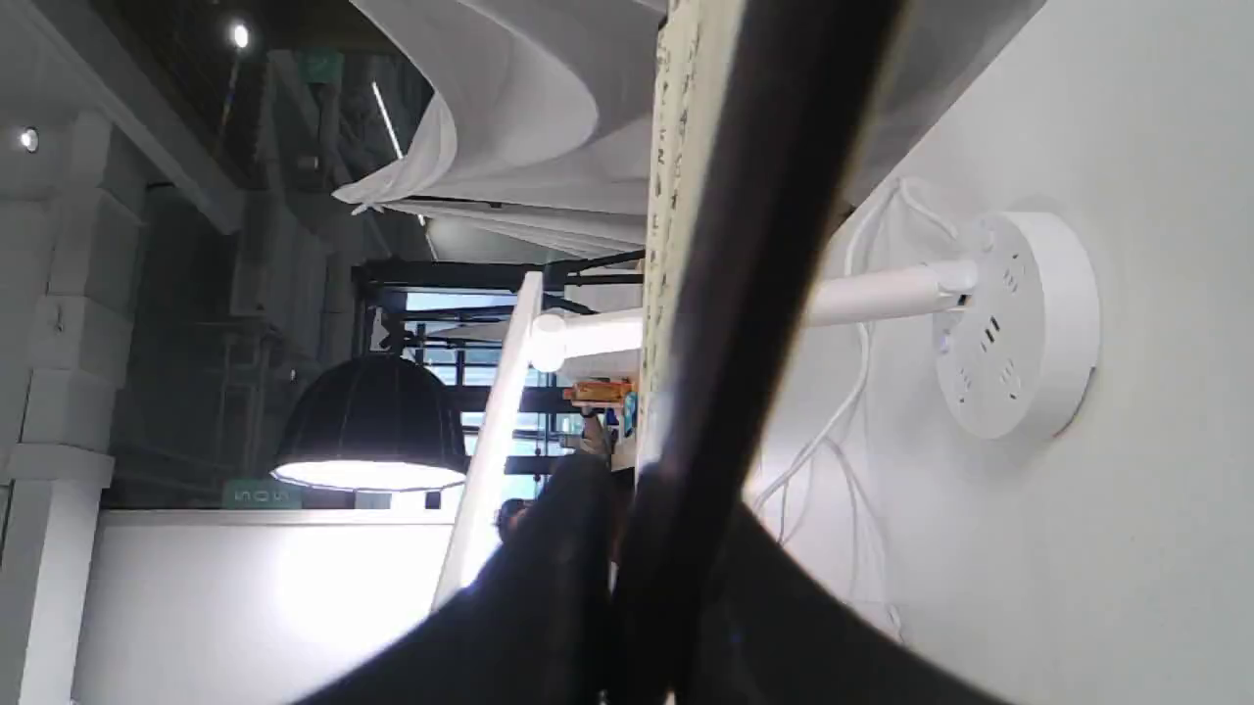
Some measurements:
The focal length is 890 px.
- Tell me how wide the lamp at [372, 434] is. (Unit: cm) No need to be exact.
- approximately 73 cm
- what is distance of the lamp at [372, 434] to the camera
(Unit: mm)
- approximately 3637 mm
